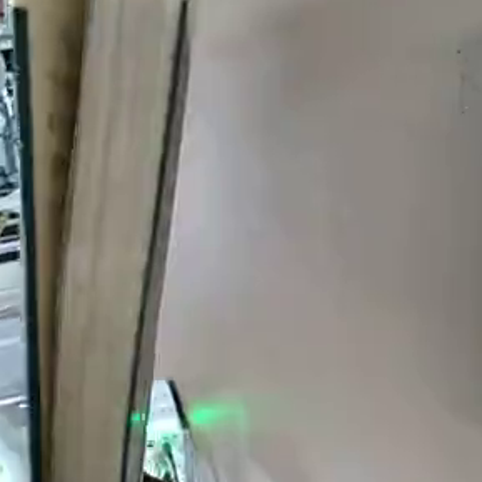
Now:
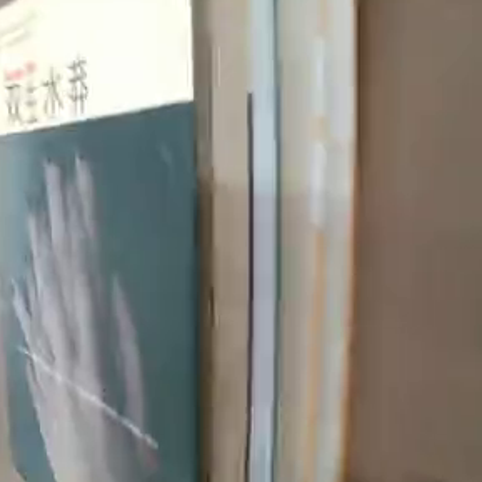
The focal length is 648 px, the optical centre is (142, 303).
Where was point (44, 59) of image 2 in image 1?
out of view
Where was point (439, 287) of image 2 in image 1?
out of view
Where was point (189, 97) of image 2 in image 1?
out of view
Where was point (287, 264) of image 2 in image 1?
out of view
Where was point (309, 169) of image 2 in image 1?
out of view
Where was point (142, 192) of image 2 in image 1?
out of view
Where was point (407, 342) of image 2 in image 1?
out of view
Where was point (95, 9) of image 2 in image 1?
out of view
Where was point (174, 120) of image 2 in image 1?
out of view
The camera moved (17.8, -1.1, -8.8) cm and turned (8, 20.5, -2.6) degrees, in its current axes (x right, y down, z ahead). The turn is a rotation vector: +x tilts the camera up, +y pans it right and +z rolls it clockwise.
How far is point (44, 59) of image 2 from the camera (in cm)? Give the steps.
Match in image 1: out of view, so can't triangulate
Estimated depth ~ 23.3 cm
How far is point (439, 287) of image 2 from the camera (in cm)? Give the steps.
Match in image 1: out of view, so can't triangulate
Estimated depth ~ 17.1 cm
